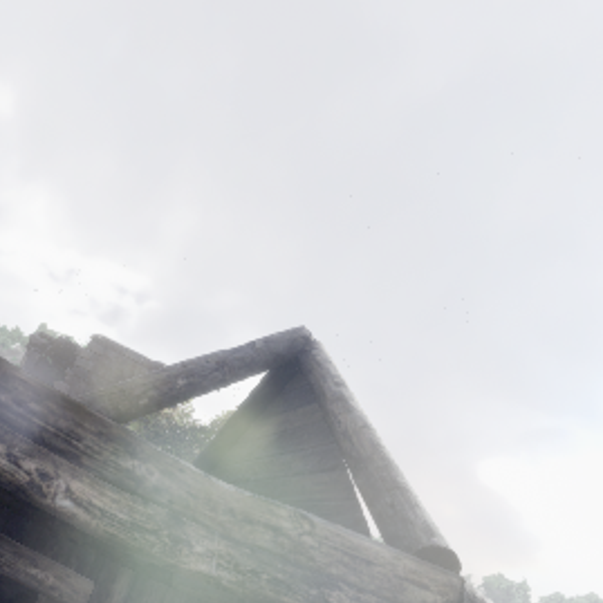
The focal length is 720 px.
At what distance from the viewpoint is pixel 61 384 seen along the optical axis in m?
26.7

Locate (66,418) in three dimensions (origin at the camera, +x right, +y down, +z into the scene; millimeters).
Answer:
(-1583, 788, 4577)

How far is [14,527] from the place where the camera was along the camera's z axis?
4.26 m

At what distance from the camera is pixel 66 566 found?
14.2ft

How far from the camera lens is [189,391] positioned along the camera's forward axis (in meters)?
8.29

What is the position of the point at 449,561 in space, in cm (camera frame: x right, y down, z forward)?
(110, 202, 560)

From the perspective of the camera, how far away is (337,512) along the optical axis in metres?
7.14

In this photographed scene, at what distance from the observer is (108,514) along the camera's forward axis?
14.5 feet

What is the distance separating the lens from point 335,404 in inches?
326

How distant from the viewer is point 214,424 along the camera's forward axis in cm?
2314

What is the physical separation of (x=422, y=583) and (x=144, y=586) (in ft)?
7.07

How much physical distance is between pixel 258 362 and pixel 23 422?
512 centimetres

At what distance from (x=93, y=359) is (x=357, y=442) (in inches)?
877

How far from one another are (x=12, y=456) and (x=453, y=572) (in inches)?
136

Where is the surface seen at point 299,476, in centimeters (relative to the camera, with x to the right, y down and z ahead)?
(-5, 209, 841)

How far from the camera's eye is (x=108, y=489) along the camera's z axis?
4.53 metres
